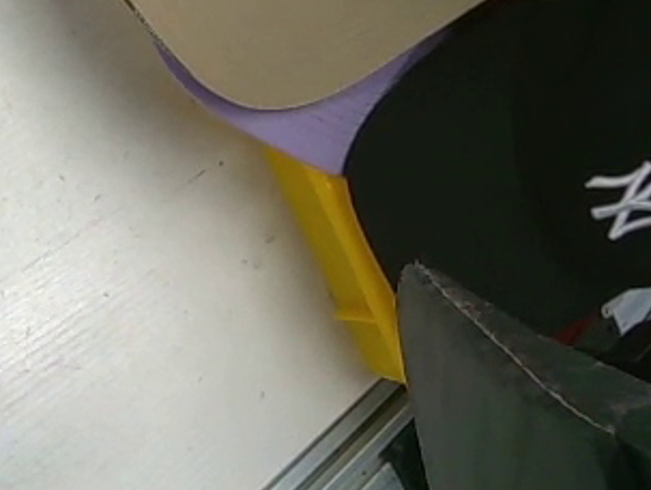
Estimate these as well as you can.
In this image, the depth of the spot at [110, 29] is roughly thirty-nine centimetres.
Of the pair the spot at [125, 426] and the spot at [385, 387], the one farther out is the spot at [385, 387].
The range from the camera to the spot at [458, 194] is thirty-eight centimetres.
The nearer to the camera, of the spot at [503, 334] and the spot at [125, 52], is the spot at [503, 334].
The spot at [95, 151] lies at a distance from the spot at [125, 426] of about thirteen centimetres.
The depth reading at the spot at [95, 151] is thirty-nine centimetres.
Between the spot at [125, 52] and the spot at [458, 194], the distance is seventeen centimetres.
